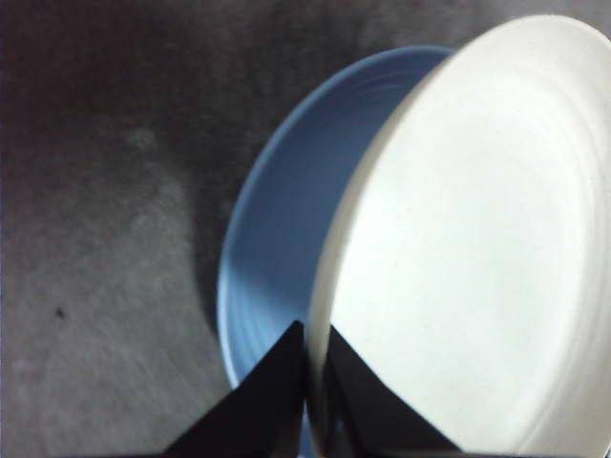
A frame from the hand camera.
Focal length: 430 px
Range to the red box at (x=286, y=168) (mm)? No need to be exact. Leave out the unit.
not in view
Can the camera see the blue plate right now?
yes
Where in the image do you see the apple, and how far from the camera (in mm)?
not in the image
